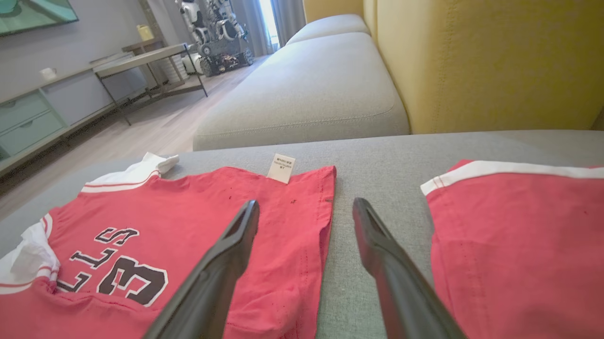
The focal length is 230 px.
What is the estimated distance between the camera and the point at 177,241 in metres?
0.236

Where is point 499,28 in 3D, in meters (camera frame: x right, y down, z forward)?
(0.289, -0.235, 0.324)

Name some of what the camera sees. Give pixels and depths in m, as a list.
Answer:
- white wheeled machine (217, 33): 2.909 m
- thin-legged metal table (146, 58): 1.754 m

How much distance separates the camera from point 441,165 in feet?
0.859

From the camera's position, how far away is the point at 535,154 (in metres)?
0.255

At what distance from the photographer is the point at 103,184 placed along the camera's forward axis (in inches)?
14.15

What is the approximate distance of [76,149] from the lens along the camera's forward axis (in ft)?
6.009

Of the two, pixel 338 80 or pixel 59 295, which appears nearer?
pixel 59 295

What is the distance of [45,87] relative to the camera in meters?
1.632

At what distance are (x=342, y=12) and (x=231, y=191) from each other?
265.1 centimetres

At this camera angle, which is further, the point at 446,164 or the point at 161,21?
the point at 161,21

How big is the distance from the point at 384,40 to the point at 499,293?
102.0 cm

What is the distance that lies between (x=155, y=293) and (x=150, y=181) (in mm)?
193

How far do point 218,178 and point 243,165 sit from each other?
75mm

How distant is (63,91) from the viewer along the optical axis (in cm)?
175.2

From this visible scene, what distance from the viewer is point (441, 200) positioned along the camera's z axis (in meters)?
0.188

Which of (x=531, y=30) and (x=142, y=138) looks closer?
(x=531, y=30)

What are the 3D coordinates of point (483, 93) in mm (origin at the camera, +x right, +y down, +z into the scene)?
(308, -161, 383)
